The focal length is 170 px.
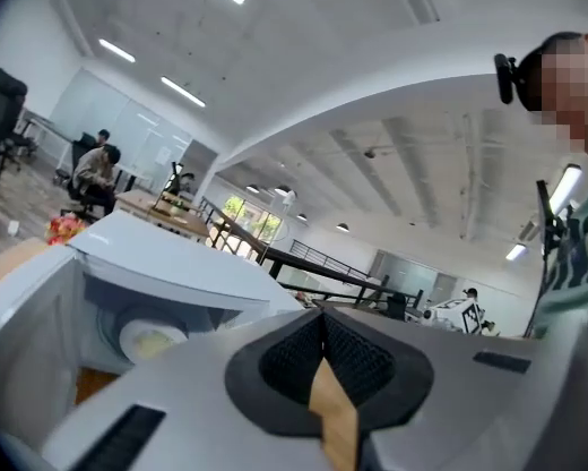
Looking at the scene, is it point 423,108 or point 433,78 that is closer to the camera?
point 433,78

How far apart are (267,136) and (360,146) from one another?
7.780ft

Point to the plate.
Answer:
(153,340)

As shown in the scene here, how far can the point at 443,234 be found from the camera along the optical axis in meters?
4.32

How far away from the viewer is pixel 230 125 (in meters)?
4.56

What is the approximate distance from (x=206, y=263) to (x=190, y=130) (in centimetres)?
528.9

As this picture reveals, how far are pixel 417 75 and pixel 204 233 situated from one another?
2.17 metres

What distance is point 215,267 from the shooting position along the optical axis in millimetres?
377

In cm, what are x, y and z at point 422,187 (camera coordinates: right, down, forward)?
(301.7, -111.5, 325.4)

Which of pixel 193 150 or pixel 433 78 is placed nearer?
pixel 433 78

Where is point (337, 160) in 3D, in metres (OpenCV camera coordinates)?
(1.125, -1.998, 4.147)

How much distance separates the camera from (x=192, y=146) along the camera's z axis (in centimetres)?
427.6

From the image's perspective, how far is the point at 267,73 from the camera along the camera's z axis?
2.42m

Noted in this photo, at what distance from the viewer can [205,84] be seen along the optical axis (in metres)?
3.29

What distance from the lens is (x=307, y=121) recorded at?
1.37 metres

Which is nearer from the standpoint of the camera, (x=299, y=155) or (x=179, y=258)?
(x=179, y=258)

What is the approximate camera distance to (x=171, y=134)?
11.936 feet

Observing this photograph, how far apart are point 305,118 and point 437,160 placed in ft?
8.94
